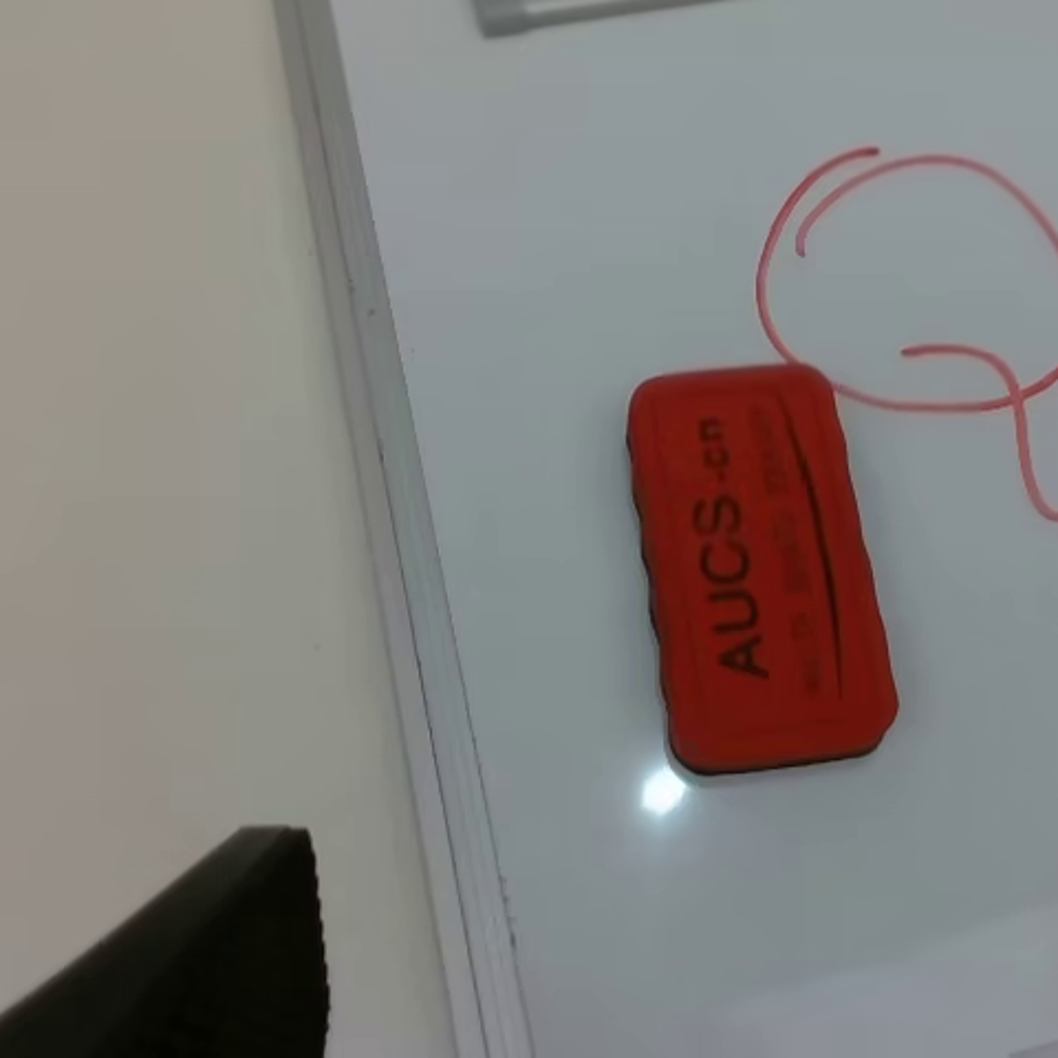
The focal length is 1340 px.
[request] Let me know the length of the eraser. Measure in metres.
[reply] 0.112 metres
[request] For a 0.034 metres opening, is the eraser narrow enough? Write 1 for yes and 0 for no.
[reply] 0
[request] The eraser is how far from the camera? Measure in metres.
[reply] 0.351 metres
